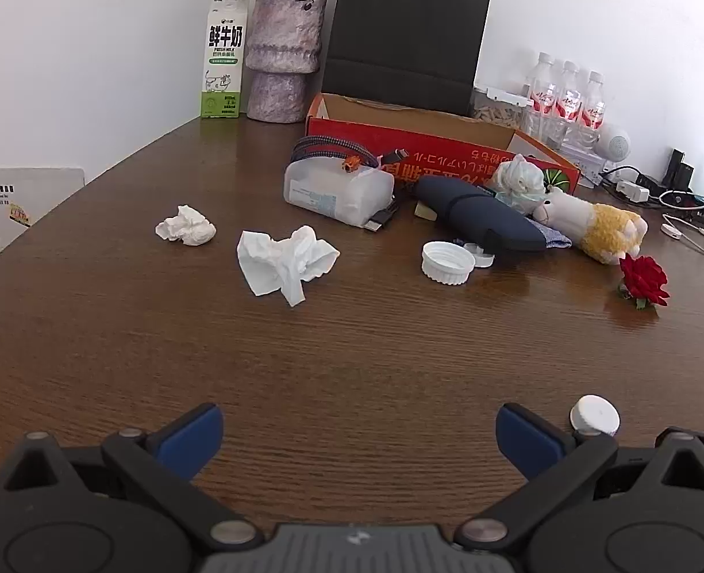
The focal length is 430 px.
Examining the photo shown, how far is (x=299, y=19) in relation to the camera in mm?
603

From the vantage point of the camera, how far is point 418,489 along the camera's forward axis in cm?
16.5

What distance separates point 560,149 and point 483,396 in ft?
1.975

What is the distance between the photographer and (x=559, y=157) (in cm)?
49.9

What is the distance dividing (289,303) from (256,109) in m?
0.559

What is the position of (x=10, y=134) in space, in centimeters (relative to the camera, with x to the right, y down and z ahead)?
(-87.9, -39.9, 79.2)

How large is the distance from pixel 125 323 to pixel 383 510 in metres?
0.176

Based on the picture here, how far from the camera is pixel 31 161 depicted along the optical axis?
83.6 cm

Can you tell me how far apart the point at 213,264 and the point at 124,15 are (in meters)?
0.774

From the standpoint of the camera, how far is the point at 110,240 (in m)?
0.302

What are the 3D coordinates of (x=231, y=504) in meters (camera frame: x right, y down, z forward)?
(-0.048, 0.085, 0.148)

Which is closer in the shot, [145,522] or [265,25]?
[145,522]

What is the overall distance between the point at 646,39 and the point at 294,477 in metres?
1.025

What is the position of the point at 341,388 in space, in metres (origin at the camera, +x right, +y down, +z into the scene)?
(-0.005, 0.051, 0.211)

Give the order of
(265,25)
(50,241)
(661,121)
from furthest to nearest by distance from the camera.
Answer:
(661,121)
(265,25)
(50,241)

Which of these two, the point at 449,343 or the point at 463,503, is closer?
the point at 463,503

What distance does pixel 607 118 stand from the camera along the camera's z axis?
0.762 metres

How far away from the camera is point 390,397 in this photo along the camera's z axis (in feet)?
0.688

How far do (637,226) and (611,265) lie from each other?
5.8cm

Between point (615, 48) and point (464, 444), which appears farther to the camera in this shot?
point (615, 48)

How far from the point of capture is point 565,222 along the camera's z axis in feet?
1.335

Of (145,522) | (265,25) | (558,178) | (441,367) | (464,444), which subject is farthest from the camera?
(265,25)

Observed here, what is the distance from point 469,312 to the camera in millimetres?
283
